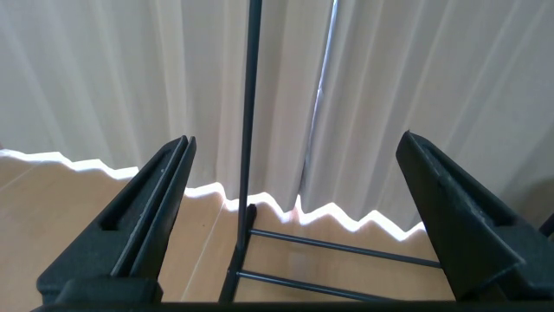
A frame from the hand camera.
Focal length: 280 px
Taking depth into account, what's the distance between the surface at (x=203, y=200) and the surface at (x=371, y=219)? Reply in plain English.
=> Measured point to point, the surface at (x=203, y=200) and the surface at (x=371, y=219) are 63.4 centimetres apart.
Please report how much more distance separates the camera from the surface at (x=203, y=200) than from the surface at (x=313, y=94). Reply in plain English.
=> Taking the surface at (x=313, y=94) as the reference, the surface at (x=203, y=200) is farther away by 29.0 centimetres.
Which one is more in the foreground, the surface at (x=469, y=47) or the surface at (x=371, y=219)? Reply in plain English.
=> Out of the surface at (x=469, y=47) and the surface at (x=371, y=219), closest to the camera is the surface at (x=469, y=47).
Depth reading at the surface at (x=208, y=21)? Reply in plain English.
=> Relative to the camera, the surface at (x=208, y=21) sits at a depth of 75.2 centimetres.
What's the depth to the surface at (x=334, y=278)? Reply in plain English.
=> From where the picture was taken, the surface at (x=334, y=278) is about 87.1 centimetres away.
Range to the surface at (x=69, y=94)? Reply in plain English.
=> In this image, the depth of the surface at (x=69, y=94) is roughly 97.5 centimetres.
